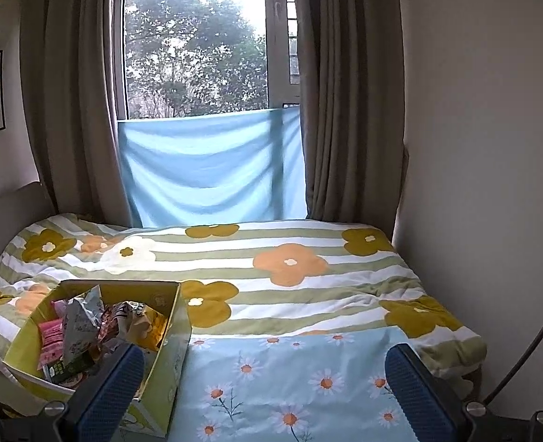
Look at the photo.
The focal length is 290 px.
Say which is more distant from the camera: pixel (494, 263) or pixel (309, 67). pixel (309, 67)
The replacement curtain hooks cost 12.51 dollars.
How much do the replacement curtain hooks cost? The replacement curtain hooks cost 12.51 dollars.
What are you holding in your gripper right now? Nothing that I can see
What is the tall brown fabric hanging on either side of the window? It is a pair of curtains.
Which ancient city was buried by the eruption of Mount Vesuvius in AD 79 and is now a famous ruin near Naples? The city was Pompeii.
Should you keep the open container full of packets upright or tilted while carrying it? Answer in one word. Upright
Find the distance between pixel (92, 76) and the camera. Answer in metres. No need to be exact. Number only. 1.2
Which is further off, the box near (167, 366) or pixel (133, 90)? pixel (133, 90)
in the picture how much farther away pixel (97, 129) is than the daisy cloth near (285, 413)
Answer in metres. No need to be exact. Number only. 1.0
